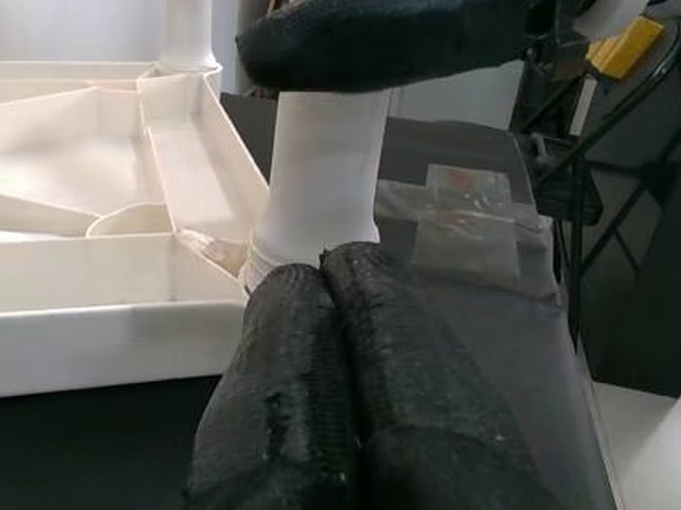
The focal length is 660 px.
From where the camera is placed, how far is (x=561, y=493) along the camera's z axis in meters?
0.246

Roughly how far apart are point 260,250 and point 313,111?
0.054m

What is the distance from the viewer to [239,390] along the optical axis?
0.220ft

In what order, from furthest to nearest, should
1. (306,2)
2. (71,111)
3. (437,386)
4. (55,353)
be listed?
(71,111), (55,353), (306,2), (437,386)

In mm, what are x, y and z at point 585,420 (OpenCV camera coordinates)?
(98, 67, 277)

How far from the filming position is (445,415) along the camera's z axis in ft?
0.209

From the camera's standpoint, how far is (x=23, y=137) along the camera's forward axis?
0.391 m

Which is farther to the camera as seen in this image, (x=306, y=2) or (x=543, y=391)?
(x=543, y=391)

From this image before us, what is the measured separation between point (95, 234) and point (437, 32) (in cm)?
17.2

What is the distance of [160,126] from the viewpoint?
417mm

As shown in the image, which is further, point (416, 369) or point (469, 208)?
point (469, 208)

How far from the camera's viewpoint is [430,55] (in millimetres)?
155

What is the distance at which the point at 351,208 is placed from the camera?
8.99 inches

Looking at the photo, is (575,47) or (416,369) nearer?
(416,369)

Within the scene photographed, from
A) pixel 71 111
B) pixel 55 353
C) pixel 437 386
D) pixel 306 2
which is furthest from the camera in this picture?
pixel 71 111

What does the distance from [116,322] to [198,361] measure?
0.104 feet

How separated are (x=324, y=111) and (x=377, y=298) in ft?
0.458

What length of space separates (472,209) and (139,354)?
0.265 metres

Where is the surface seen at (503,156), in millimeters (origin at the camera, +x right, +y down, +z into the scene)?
(131, -80, 539)

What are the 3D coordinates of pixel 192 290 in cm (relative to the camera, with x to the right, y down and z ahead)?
(-5.8, 1.4, 25.1)

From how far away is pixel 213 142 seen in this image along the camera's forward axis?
0.394m

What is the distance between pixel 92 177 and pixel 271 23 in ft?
0.836

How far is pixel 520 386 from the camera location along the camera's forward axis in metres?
0.287
